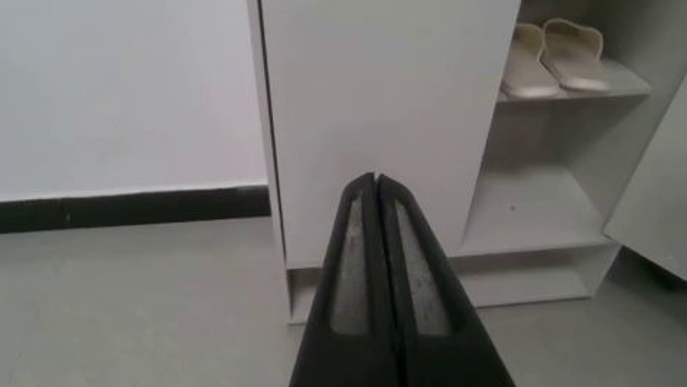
how far behind point (657, 32), depth-wise, is point (596, 171)?
Answer:
My estimate is 14.2 cm.
Taking depth into account, what's the distance between point (657, 32) and point (91, 296)?
Answer:
92.9 cm or so.
Between point (683, 156) and point (524, 153), how much farther out is the latter?
Answer:
Roughly 26.8 cm.
Range to point (209, 106)?
Answer:
Somewhere near 78.8 cm.
need distance point (209, 106) to point (596, 171)
Answer:
They're about 63.3 cm apart.
